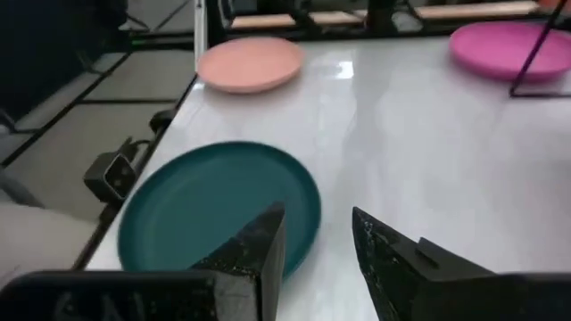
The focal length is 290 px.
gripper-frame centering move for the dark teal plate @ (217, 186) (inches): 3.5 left and 3.4 down
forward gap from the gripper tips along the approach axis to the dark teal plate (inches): 7.9
